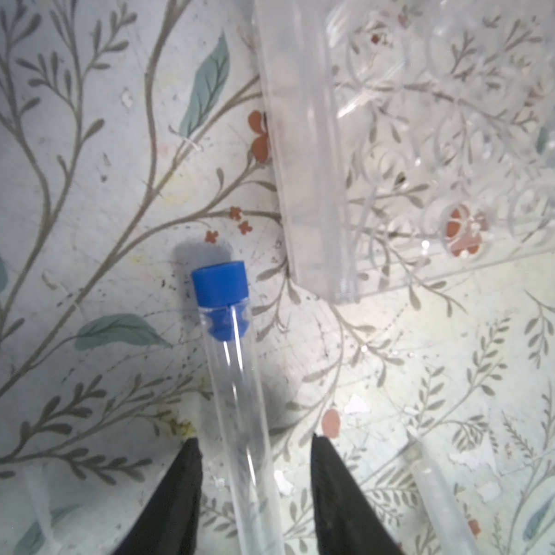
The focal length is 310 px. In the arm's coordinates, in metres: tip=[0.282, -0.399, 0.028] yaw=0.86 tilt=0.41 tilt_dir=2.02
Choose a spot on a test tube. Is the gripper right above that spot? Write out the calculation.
Test tube: at (219, 282)
Going straight down, the gripper lands at: (247, 437)
Error right in the image ≈ -0.009 m
Error up in the image ≈ 0.050 m
Image right, in the arm's axes = (cos(yaw), sin(yaw)) = (cos(0.86), sin(0.86)) = (0.652, 0.758)
Image up, in the arm's axes = (-sin(yaw), cos(yaw)) = (-0.758, 0.652)
Move = error right × image right + error up × image up = -0.009 × (0.652, 0.758) + 0.050 × (-0.758, 0.652) = (-0.044, 0.026) m
Target = tip + move = (0.282, -0.399) + (-0.044, 0.026) = (0.238, -0.373) m
Length of the move = √((-0.044)² + 0.026²) = 0.051 m
Lined up (within 0.02 m)? 0.051 ≥ 0.02, so no
